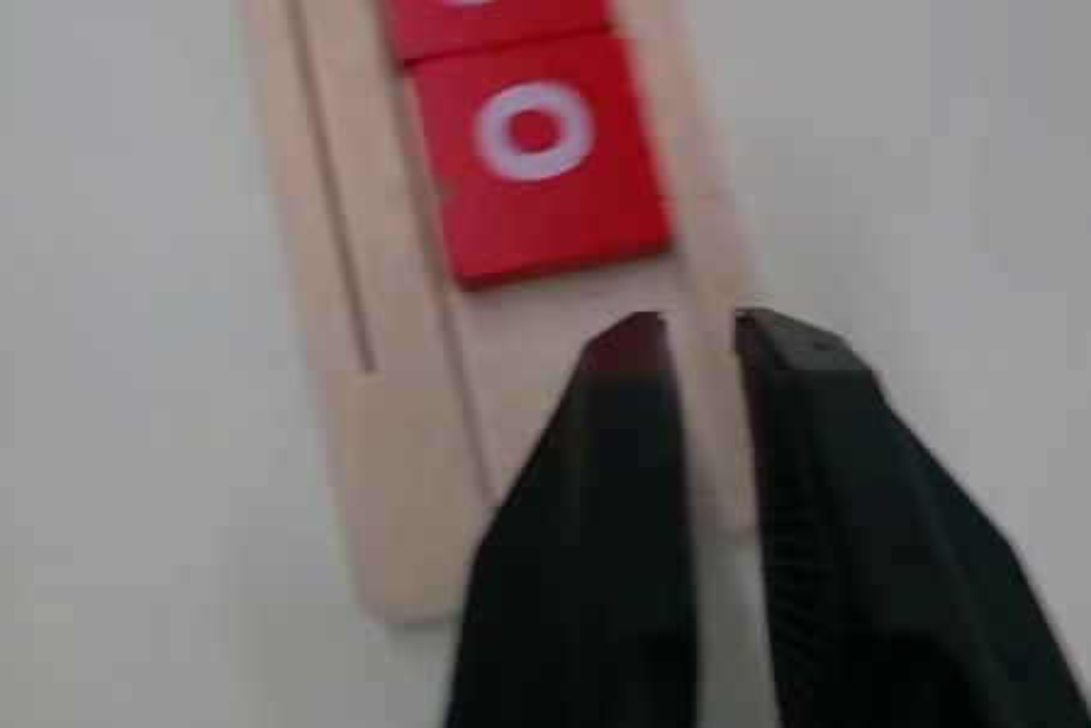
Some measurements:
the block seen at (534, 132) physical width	3 centimetres.
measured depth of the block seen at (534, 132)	13 centimetres.
